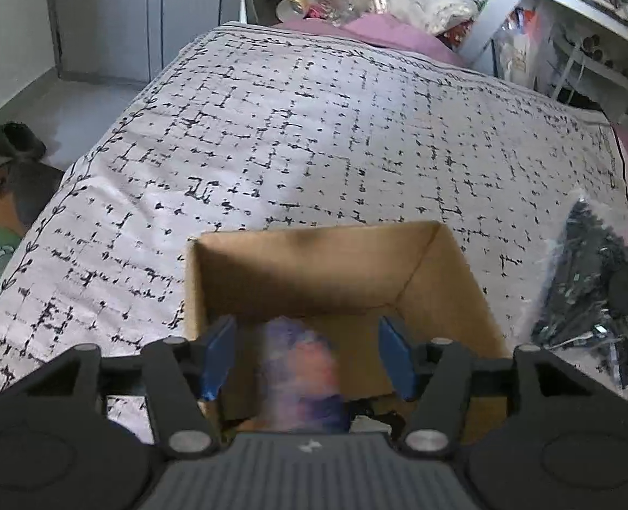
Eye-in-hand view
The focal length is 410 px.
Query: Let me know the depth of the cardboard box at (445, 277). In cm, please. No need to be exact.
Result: 24
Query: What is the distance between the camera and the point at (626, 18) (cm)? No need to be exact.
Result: 60
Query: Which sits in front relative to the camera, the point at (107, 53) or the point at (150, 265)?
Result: point at (150, 265)
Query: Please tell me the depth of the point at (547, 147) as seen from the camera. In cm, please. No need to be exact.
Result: 50
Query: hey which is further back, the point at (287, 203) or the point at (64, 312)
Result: point at (287, 203)
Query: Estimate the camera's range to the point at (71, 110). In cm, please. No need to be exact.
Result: 116
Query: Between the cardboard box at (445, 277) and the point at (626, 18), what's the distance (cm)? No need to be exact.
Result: 92
